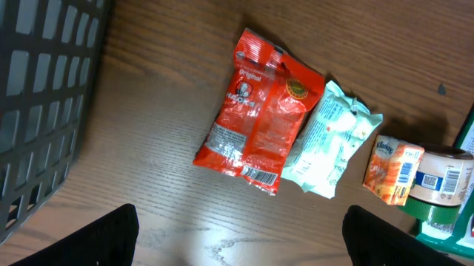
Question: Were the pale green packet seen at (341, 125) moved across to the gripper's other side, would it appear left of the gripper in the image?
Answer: Yes

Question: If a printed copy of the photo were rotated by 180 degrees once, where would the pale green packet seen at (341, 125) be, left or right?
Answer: Left

